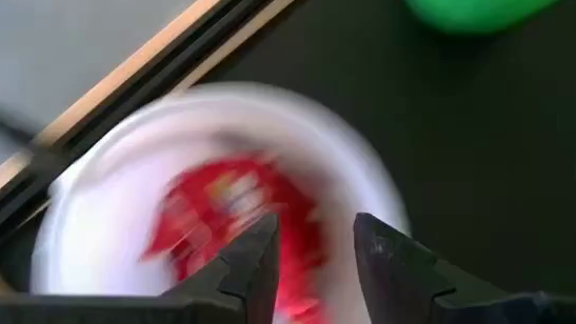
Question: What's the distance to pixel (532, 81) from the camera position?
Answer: That's 28.2 cm.

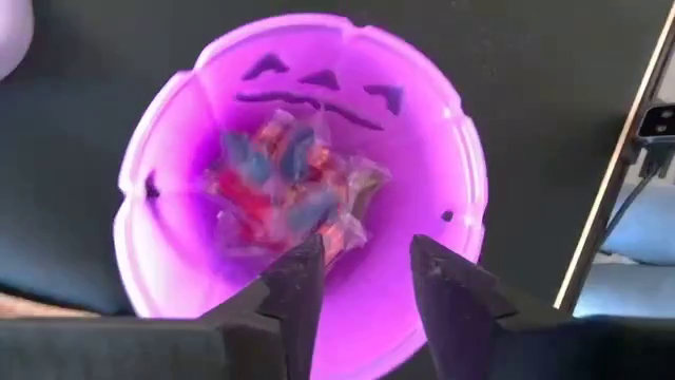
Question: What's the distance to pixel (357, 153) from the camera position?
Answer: That's 27.4 cm.

